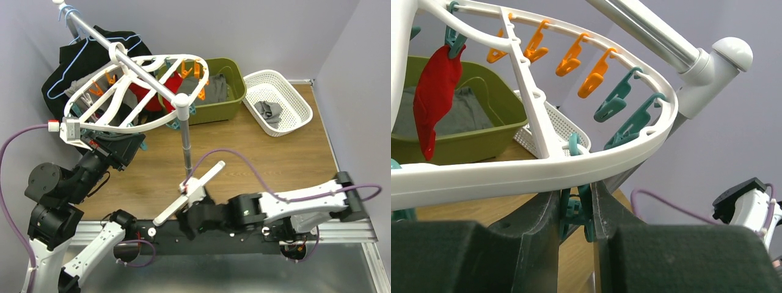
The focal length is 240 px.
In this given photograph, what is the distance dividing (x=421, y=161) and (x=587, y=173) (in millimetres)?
513

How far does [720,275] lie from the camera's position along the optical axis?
0.099 ft

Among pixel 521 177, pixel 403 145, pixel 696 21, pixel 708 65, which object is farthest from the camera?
pixel 696 21

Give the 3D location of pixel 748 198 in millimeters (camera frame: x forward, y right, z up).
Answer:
(441, 299, -92)

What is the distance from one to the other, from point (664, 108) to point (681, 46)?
4.9cm

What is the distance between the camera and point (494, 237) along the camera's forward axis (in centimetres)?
4.0

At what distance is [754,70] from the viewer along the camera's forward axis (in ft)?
2.41

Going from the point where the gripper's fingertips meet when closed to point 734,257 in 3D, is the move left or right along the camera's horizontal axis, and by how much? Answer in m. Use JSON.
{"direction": "right", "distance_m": 0.026}

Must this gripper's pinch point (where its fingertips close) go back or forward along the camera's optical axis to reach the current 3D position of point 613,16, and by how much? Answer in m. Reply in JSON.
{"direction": "forward", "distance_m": 0.026}

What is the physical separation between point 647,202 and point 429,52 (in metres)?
0.89

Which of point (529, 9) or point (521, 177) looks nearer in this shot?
point (521, 177)

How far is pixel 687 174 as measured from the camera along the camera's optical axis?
0.87 meters

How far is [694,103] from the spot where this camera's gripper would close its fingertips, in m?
0.13

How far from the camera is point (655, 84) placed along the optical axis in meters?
0.21

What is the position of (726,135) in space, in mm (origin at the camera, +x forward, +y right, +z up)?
(794, 462, 48)

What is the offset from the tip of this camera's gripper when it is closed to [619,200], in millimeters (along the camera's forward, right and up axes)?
(802, 132, -182)

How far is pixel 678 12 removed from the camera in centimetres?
85.0

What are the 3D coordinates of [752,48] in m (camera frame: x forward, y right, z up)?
(0.735, 0.510, 0.314)

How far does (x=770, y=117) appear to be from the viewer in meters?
0.72

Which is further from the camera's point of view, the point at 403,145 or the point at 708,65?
the point at 403,145

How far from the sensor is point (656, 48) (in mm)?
186

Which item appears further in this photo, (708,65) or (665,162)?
(665,162)

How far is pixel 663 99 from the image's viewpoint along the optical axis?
0.643ft

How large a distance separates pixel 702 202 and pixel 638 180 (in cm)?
24.7

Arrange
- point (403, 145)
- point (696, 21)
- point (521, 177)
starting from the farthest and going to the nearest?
point (696, 21) > point (403, 145) > point (521, 177)

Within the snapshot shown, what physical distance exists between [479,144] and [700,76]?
1.797 ft

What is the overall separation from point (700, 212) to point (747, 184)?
16.99 inches
